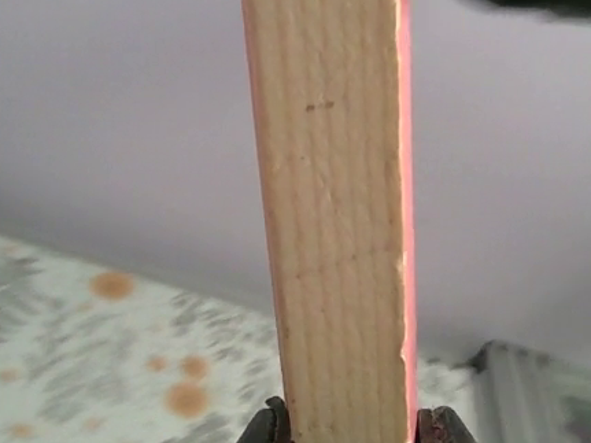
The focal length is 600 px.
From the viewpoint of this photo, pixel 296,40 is 7.1 centimeters away.
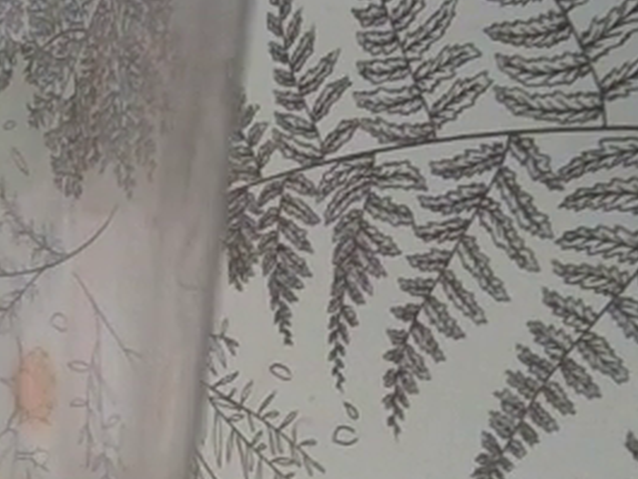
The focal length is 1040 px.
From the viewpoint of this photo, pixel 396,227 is 15.6 centimeters away.
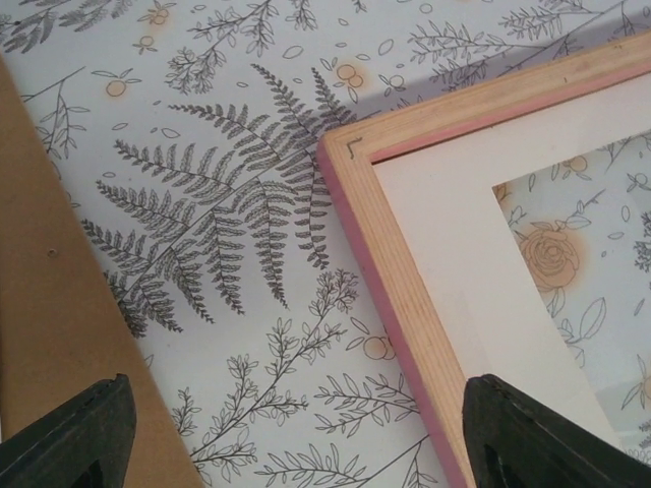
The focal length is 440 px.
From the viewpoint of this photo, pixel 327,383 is 17.5 centimeters away.
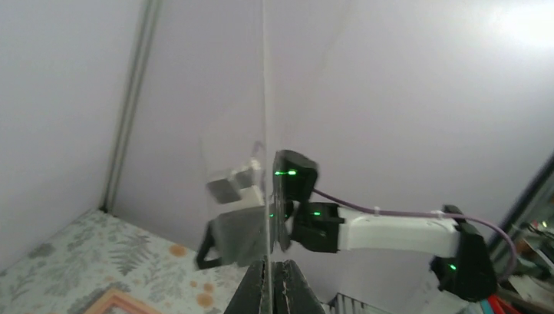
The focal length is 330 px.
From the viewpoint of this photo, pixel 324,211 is 52.3 centimeters away.
